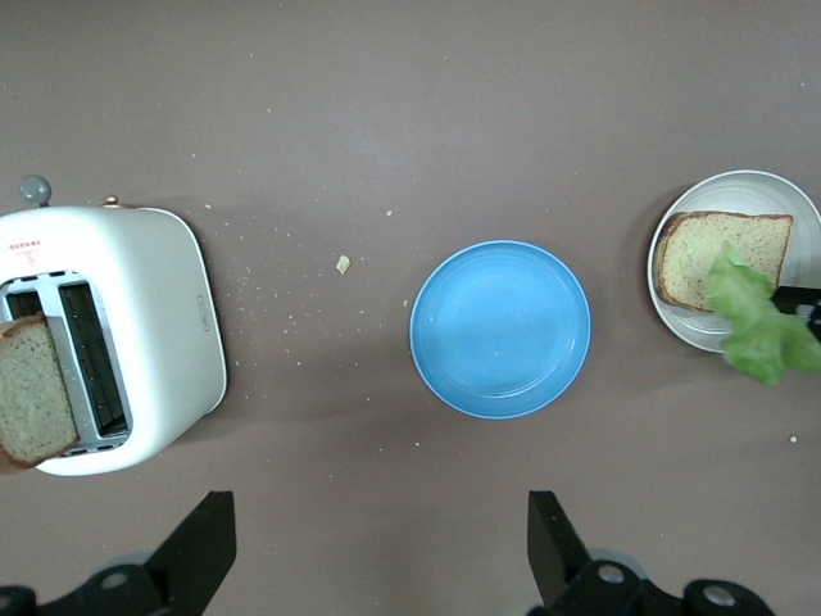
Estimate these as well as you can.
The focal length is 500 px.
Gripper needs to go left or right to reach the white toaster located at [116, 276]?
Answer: Left.
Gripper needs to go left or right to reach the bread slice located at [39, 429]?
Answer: Left.
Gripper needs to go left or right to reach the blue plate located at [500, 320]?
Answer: Right.
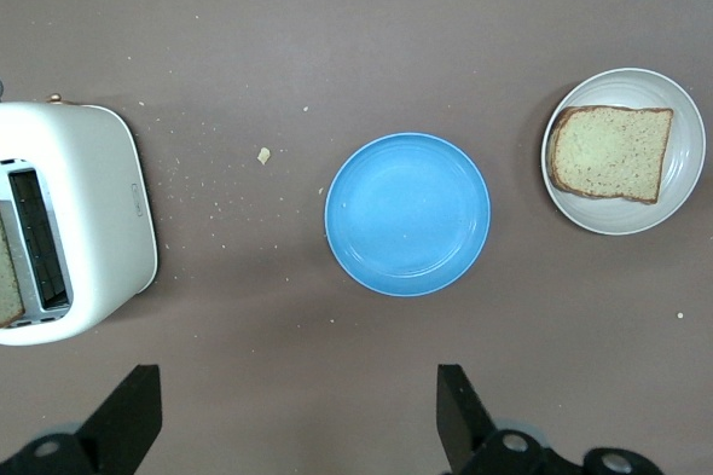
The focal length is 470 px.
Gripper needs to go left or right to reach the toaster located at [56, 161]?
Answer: Left.
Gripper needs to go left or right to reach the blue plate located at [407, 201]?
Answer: Right.
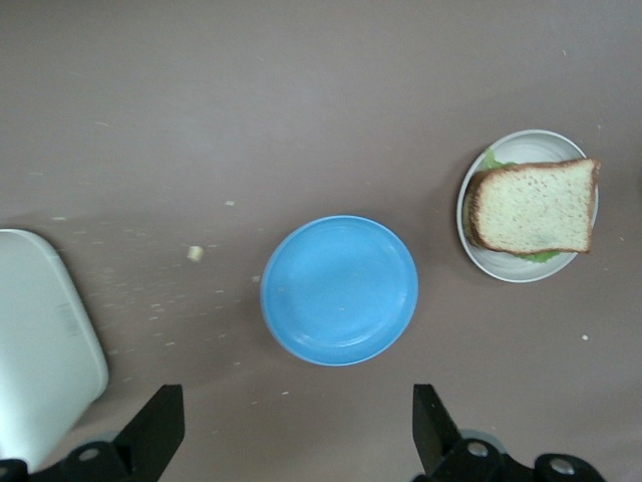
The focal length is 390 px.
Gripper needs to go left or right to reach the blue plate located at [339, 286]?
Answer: Right.
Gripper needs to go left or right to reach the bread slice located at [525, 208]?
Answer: Right.
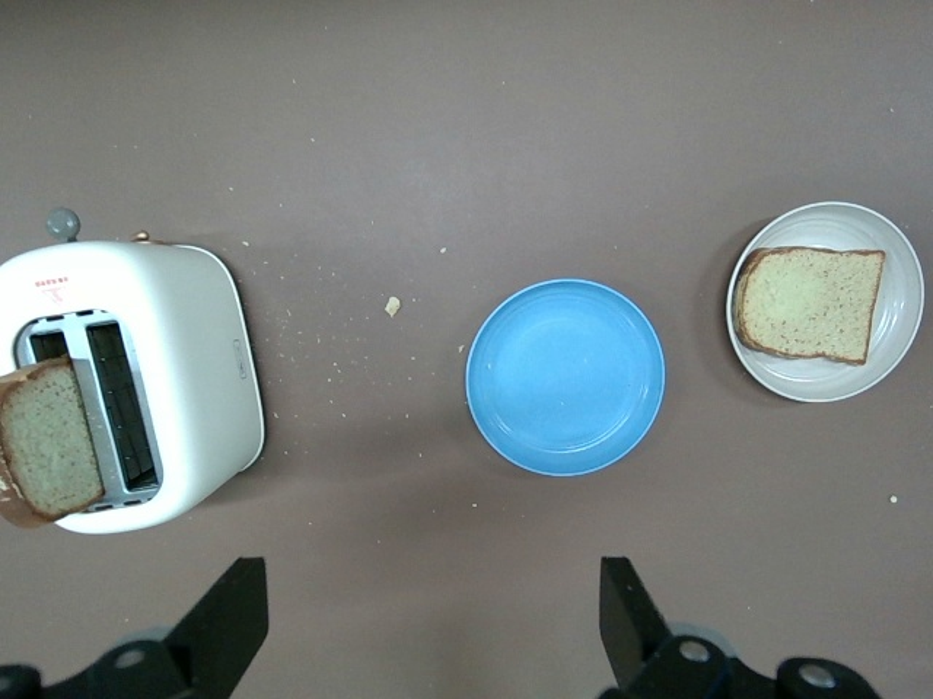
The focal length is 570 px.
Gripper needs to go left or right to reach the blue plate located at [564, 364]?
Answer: Right.
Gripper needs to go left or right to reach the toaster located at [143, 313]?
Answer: Left.
